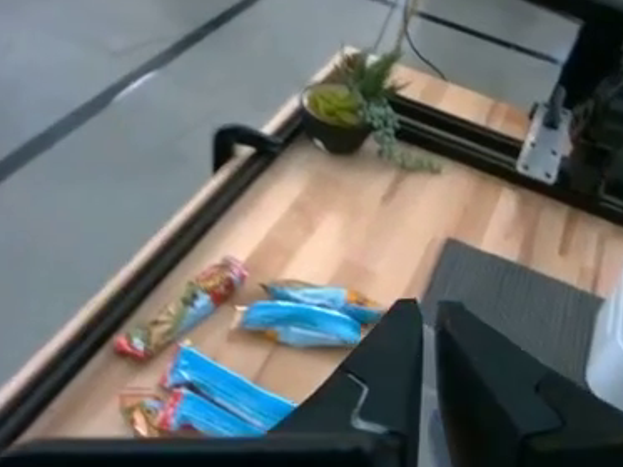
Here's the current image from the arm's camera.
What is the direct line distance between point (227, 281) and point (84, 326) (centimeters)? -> 13
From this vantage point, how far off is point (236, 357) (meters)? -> 0.50
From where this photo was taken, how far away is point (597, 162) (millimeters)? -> 645
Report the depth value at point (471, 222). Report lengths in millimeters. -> 634
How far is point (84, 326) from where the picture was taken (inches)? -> 19
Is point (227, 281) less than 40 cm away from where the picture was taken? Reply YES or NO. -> NO
